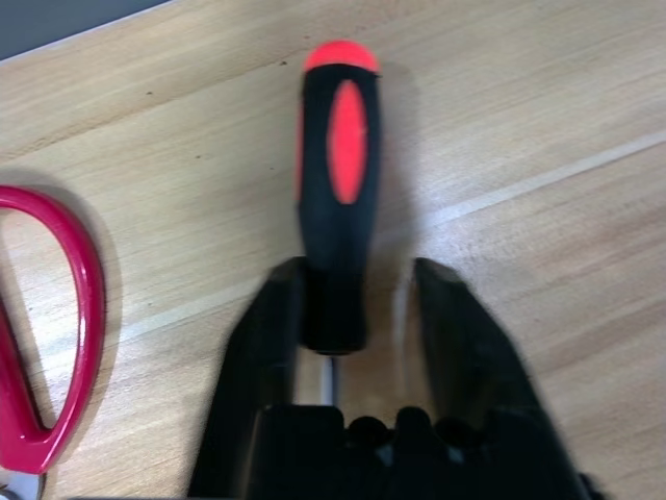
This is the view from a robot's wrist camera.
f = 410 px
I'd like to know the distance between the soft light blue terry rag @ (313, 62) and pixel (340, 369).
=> no soft light blue terry rag visible
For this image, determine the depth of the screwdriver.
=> about 0.107m
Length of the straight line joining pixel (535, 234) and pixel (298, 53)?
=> about 0.092m
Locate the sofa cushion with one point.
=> not in the image
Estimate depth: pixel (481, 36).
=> about 0.128m
